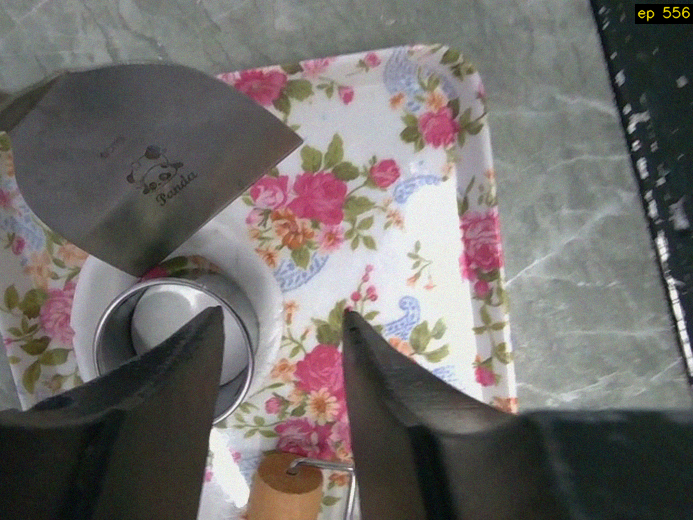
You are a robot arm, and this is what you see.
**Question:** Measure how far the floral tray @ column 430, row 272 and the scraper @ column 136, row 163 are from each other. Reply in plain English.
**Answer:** Estimated: 13.5cm.

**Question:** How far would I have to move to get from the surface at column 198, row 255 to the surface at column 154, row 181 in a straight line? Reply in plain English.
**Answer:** About 5.4cm, straight-line.

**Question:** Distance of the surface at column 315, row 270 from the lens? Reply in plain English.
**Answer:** Its depth is about 21.0cm.

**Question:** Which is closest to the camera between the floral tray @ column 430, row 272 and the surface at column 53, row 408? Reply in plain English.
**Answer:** That would be the surface at column 53, row 408.

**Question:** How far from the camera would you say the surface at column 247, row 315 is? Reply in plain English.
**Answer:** 19.7cm.

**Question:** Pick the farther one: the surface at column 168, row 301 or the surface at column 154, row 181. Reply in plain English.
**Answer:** It's the surface at column 168, row 301.

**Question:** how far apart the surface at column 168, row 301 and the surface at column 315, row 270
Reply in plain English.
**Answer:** That's roughly 6.6cm.

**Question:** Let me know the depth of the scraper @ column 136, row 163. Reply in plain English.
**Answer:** Roughly 14.3cm from the viewpoint.

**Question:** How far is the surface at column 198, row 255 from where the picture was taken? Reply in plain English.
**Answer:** Estimated at 20.0cm.

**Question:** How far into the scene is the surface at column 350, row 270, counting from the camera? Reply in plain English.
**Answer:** Looks like 21.2cm.

